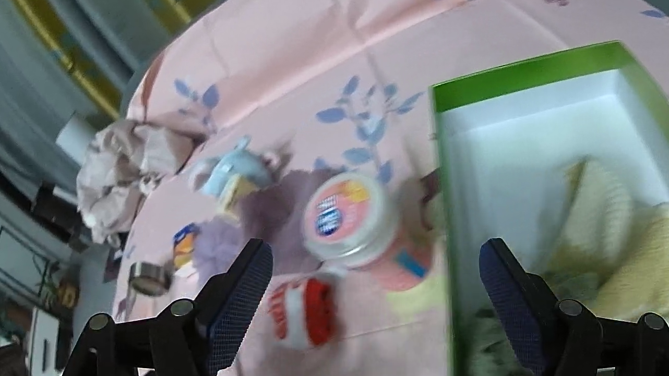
> Which one is closer up, the green box at (547,62) or the purple fluffy cloth at (270,216)? Use a full sentence.
Checking the green box at (547,62) against the purple fluffy cloth at (270,216), the one with less depth is the green box.
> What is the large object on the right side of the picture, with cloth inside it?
It is an open box with a green rim and a white inside.
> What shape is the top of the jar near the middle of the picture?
The top of the jar is round.
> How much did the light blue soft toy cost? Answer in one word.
Unknown
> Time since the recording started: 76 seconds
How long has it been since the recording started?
It has been 76 seconds since the recording started.
